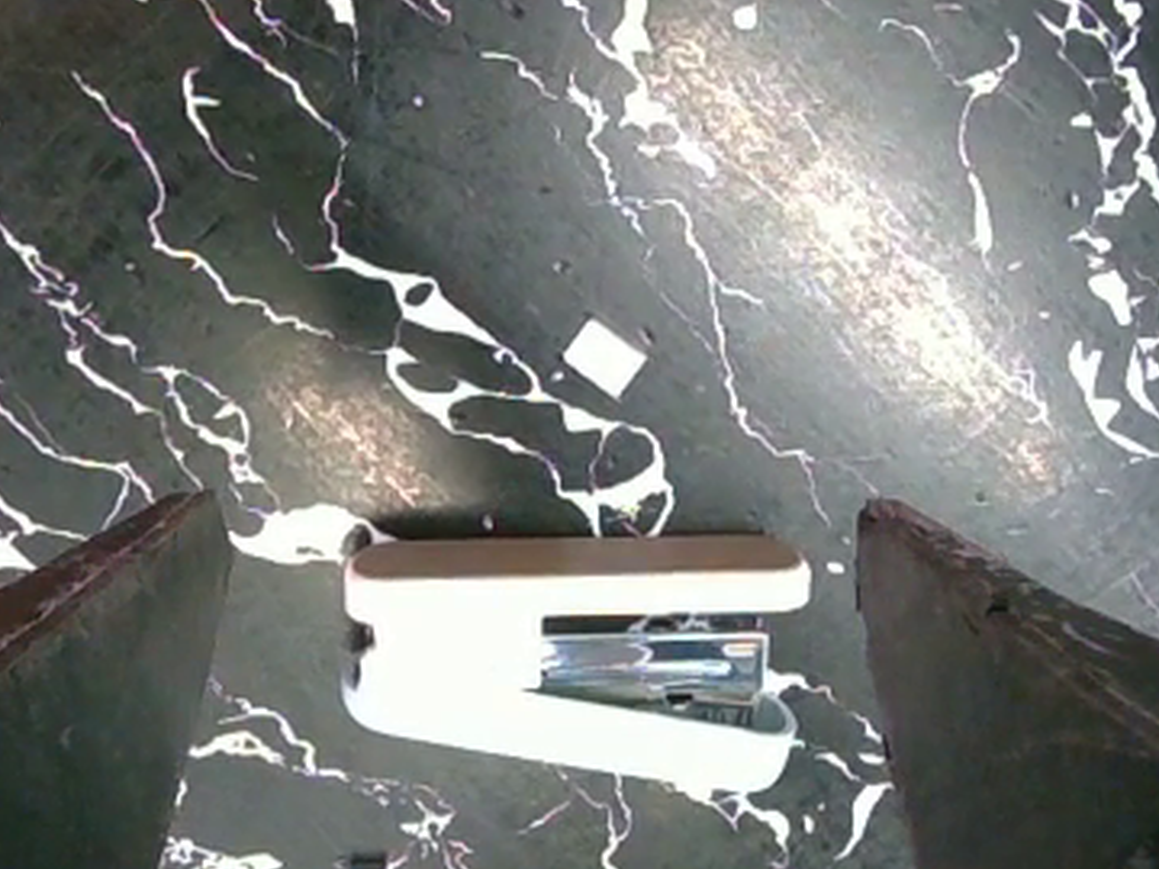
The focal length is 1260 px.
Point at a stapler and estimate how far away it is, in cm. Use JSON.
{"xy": [584, 654], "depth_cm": 28.3}
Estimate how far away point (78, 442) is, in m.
0.293
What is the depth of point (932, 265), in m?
0.297
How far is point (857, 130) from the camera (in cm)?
29.0
